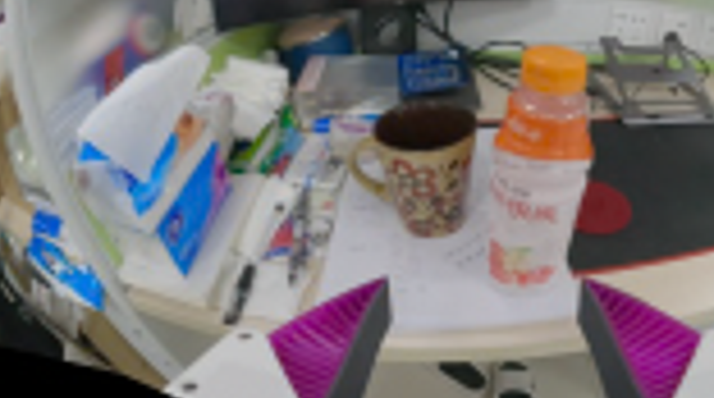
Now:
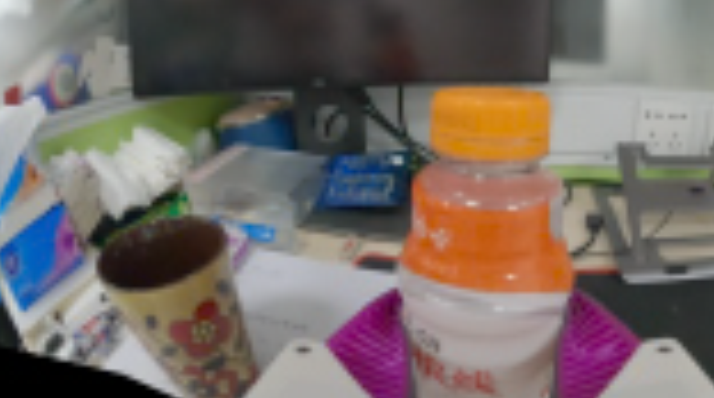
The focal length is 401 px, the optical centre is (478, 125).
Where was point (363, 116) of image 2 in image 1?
[415, 24]
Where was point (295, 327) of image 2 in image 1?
hidden
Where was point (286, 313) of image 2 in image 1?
hidden
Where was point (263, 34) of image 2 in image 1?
out of view
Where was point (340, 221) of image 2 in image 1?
hidden
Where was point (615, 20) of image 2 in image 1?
out of view
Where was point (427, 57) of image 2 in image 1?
out of view
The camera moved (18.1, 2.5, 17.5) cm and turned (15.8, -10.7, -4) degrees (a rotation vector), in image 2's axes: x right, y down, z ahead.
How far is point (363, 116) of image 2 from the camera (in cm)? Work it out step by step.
Match in image 1: (415, 24)
Lens distortion: small
Corrected for the turn = (415, 24) rotated by (-15.8, 10.7, 4) degrees = (495, 136)
Shift in x = 495 - 363 = 132 px
Pixels from centre = 495 - 478 = 17 px
Depth = (focal length · move right - pixels from centre · move ahead) / shift = (401 · 18.1 - 17 · 17.5) / 132 = (7258.1 - 297.5) / 132 = 6960.6 / 132 = 52.7 cm
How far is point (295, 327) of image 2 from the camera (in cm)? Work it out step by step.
Match in image 1: hidden, so can't triangulate
Depth ≈ 25.1 cm
